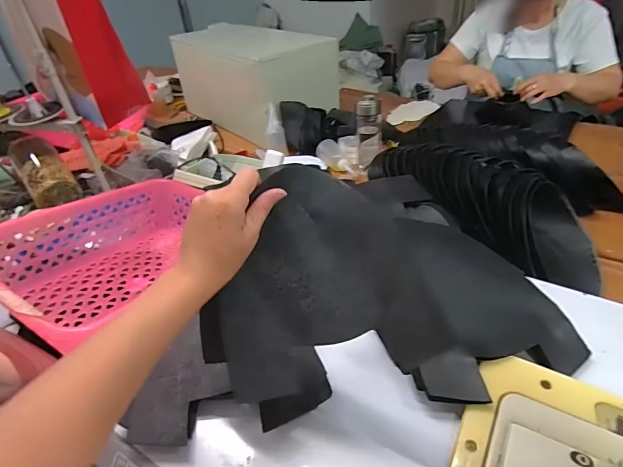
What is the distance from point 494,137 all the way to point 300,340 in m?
0.746

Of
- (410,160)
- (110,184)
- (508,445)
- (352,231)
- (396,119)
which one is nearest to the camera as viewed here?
(352,231)

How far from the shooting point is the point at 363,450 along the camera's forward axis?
441 mm

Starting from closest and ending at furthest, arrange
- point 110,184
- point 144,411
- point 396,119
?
point 144,411 < point 110,184 < point 396,119

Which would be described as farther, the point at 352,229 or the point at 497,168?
the point at 497,168

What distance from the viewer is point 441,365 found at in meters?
0.450

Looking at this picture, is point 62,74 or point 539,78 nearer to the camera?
point 62,74

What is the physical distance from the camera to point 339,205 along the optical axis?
0.367m

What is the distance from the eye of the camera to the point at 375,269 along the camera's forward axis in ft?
1.177

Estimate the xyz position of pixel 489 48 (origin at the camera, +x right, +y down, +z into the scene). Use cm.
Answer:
(62.6, -65.1, 138.1)

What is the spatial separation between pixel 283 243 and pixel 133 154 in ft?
2.993

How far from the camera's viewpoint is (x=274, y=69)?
3.585ft

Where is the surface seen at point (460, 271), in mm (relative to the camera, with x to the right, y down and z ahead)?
(199, 51, 525)

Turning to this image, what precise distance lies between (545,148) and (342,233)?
0.678 m

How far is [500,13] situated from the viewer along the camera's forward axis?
4.326 ft

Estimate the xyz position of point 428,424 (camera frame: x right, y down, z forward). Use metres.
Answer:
(0.134, 0.221, 0.450)

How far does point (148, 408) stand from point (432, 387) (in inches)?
12.96

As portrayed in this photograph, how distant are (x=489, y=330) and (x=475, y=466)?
15.9 cm

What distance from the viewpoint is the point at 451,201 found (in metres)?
0.773

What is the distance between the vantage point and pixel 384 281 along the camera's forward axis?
35.8 centimetres

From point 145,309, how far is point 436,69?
1.373 m

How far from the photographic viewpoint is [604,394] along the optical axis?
0.437 meters
